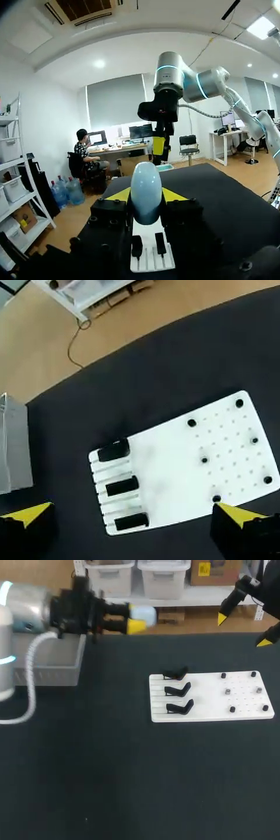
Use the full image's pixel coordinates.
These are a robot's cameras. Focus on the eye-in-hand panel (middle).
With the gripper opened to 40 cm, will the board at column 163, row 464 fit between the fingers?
Yes.

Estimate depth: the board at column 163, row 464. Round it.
Roughly 33 cm.

